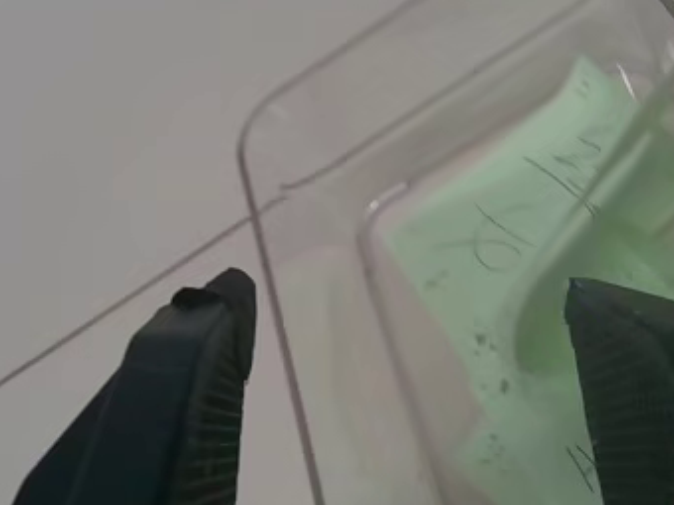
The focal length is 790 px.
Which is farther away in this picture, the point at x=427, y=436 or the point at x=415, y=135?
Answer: The point at x=415, y=135.
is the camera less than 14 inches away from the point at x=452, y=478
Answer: Yes.
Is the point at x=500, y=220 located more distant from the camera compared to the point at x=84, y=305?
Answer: No.
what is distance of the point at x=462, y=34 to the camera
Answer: Approx. 9.9 inches.
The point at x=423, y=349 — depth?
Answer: Approx. 8.3 inches.
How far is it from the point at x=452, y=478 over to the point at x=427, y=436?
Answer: Approx. 0.5 inches.
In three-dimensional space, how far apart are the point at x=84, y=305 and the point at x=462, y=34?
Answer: Approx. 7.0 inches.
